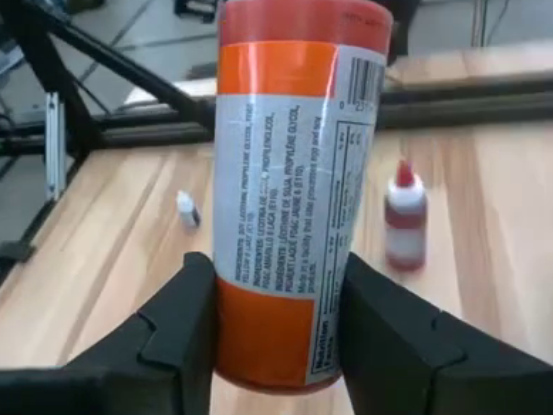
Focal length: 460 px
> How far is the orange bottle located at 290,189 from me, looking through this camera in cm? Roughly is fine.
Roughly 8 centimetres
> Tell me the distance from the viewpoint to point 346,243. (Unit: cm) Roughly is fine.
Roughly 9 centimetres
> Guess how far point 337,149 is from the lens. (Unit: cm) Roughly is fine.
Roughly 8 centimetres
> I'd like the distance from the camera to point 367,300. (Unit: cm) Roughly is fine.
Roughly 8 centimetres
> how far is point 161,70 from the orange bottle located at 290,189 in real life
(Unit: cm) Roughly is fine.
Roughly 289 centimetres
> Which is the more faraway one, point 349,95 or point 161,70?
Point 161,70
> Tell me the distance from the viewpoint to point 154,330. (Unit: cm) Roughly is fine.
Roughly 7 centimetres
